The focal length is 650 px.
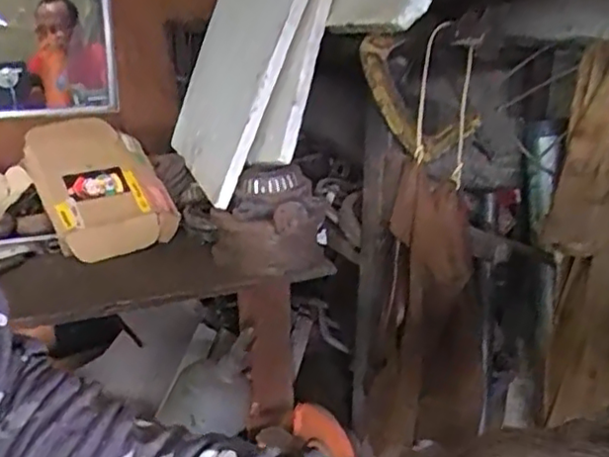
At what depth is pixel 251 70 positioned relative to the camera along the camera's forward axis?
1.204 meters

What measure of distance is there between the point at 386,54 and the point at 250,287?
50.8cm

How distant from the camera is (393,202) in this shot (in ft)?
3.581

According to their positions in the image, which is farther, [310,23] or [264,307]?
[264,307]

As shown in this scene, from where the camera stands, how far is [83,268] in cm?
129.5

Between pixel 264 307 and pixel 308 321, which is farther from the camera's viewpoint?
pixel 308 321

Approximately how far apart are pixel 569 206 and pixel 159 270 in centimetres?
76.3

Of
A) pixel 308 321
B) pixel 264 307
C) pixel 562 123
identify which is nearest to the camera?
pixel 562 123

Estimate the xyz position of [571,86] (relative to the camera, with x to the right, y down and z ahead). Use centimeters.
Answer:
(48.9, -25.9, 119.5)

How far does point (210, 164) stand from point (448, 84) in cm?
49.9

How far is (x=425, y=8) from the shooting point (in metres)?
0.927

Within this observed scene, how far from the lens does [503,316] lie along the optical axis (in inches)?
57.94

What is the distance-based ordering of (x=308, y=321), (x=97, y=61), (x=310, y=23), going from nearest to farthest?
(x=310, y=23)
(x=308, y=321)
(x=97, y=61)

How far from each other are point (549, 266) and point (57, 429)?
3.588 ft

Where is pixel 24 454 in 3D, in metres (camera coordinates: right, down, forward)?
(-0.123, 0.099, 0.288)

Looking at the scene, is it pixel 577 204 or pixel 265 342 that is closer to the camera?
pixel 577 204

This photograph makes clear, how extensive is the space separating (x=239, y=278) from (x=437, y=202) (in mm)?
429

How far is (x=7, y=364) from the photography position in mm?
299

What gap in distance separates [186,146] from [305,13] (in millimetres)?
573

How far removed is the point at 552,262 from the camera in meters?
1.212

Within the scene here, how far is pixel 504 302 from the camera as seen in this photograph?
144.6 cm

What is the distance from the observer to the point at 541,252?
122.7 centimetres

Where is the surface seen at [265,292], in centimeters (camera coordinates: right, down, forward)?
(-7.7, 12.6, 129.0)
